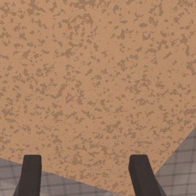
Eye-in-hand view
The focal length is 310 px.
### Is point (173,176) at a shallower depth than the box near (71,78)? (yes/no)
No

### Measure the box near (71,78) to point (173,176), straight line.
About 18.5 centimetres

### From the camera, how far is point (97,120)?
About 21.6 centimetres

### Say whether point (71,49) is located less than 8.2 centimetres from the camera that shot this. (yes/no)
No

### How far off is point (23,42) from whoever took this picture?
About 17.9 centimetres

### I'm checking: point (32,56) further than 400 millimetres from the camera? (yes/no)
No

